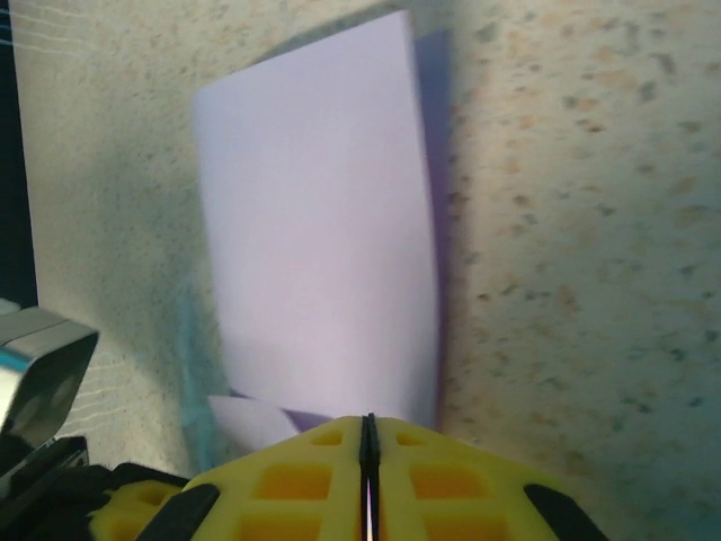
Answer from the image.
### Need to align with the sheet at pixel x=316, y=225: what's my horizontal and vertical correction? Use a full sentence.
You point straight at the sheet at pixel x=316, y=225 after moving 1.4 cm to the left and 3.1 cm up.

### What's the distance to the sheet at pixel x=316, y=225 from the camera position? Use a full sentence.
The camera is separated from the sheet at pixel x=316, y=225 by 12.0 cm.

